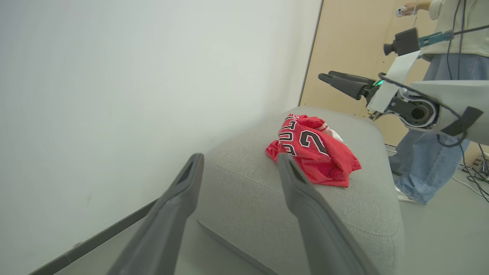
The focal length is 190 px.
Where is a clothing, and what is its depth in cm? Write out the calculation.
Position in the image: (313, 149)
Opposite edges: (280, 129), (350, 174)
Size in the image = √((350 - 280)² + (174 - 129)²) = 83 px
Real size ≈ 19.5 cm
Depth = focal length × real size / size in the image = 190 × 19.5 / 83 = 44.6 cm
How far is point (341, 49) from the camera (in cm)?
164.7
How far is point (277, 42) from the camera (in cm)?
128.0
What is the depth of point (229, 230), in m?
0.533
